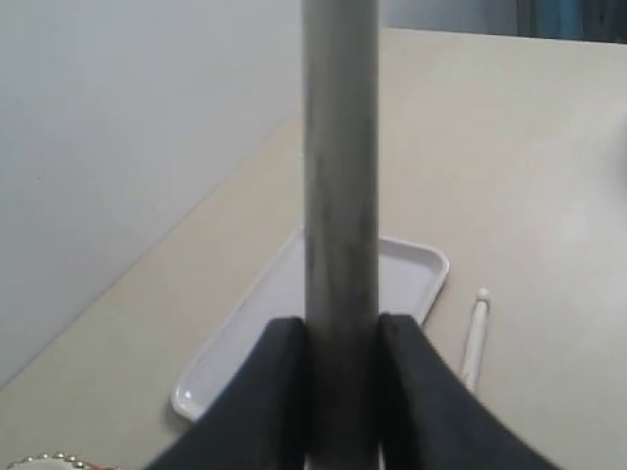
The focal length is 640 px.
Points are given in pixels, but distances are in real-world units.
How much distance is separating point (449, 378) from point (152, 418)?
0.572m

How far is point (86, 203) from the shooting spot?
0.715 meters

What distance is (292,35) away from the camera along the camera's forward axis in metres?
0.897

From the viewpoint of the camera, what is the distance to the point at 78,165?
695 millimetres

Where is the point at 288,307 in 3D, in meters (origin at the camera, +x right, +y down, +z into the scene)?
(-0.026, 0.075, 0.671)

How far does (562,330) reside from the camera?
56.8 centimetres

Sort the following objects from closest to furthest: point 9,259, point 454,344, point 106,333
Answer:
point 454,344, point 9,259, point 106,333

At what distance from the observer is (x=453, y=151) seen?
2.602 feet

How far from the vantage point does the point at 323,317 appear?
4.20 inches

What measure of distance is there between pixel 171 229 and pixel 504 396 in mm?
465

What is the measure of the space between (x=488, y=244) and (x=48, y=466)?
44.2 centimetres

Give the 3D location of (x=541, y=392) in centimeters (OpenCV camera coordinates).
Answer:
(18.7, 12.8, 53.2)

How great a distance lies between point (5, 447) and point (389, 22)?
842mm

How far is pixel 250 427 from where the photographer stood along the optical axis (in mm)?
81

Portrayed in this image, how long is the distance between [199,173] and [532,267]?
432mm

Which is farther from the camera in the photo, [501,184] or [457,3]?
[457,3]

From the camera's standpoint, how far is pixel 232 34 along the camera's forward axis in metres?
0.808

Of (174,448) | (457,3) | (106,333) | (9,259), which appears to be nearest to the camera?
(174,448)

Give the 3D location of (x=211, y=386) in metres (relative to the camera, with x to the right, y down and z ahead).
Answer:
(-0.097, 0.142, 0.625)

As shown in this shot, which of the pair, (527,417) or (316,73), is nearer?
(316,73)

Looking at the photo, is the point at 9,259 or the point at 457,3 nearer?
the point at 9,259

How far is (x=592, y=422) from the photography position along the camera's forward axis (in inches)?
19.82

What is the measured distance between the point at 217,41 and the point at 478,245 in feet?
1.335
